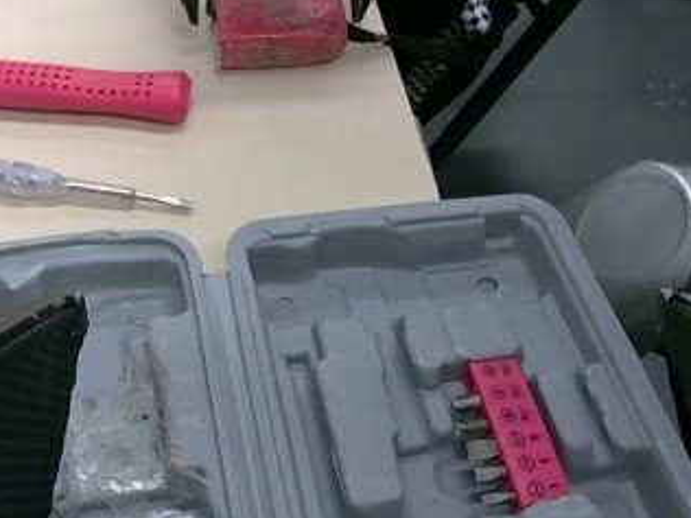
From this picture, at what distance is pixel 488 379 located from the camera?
263mm

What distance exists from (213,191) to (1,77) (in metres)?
0.100

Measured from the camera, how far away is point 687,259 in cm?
40.1

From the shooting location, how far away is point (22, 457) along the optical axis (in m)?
0.080

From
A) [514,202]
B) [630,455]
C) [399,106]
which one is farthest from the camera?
[399,106]

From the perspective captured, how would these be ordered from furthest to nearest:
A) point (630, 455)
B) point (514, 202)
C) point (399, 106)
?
point (399, 106), point (514, 202), point (630, 455)

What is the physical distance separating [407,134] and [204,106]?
0.084 m

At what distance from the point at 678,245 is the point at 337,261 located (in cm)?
19.3

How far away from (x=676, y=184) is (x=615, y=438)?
19.3 cm

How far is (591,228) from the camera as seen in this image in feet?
1.474

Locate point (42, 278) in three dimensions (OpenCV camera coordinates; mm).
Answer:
(-99, 6, 277)

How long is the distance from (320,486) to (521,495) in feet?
0.182

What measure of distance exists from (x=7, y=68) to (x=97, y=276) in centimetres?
11.6

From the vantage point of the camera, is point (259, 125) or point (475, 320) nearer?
point (475, 320)

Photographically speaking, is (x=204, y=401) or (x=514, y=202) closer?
(x=204, y=401)

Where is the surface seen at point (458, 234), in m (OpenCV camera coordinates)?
(0.038, -0.008, 0.299)

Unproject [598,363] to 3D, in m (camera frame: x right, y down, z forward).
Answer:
(0.079, 0.033, 0.274)

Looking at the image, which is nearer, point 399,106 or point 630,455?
point 630,455

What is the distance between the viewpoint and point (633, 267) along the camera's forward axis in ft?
1.396

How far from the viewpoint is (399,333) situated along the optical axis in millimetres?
276

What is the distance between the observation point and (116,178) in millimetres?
325

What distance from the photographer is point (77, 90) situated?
1.111ft

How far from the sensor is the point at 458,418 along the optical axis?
0.861ft
